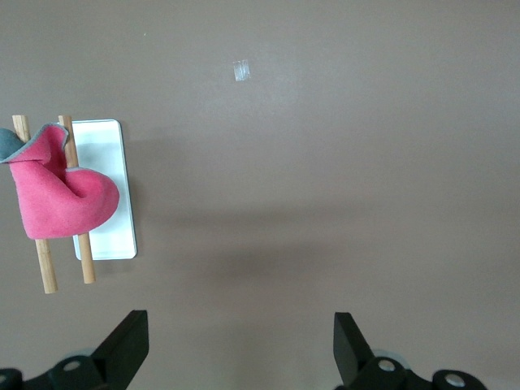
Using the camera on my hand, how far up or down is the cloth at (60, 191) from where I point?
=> 0.051 m up.
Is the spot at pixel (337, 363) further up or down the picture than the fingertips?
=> Down.
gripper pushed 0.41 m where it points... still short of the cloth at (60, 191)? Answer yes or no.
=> No.
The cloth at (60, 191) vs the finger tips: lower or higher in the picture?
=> Higher.
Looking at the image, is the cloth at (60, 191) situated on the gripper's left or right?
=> Left.
